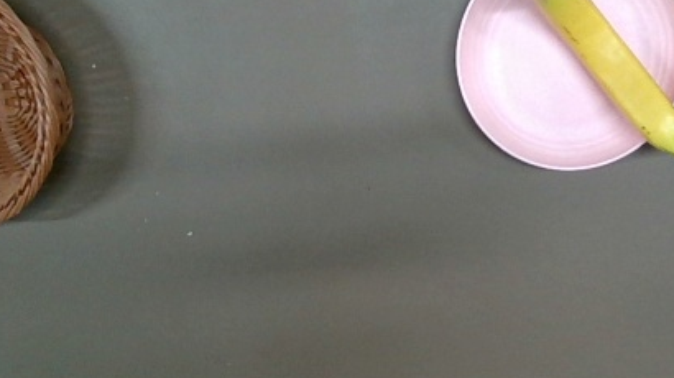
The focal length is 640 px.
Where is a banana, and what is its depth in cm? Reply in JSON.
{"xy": [584, 27], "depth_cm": 50.0}
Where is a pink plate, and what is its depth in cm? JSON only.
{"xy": [530, 92], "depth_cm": 56.4}
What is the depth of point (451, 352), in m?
0.63
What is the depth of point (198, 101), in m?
0.60
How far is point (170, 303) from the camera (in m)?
0.65
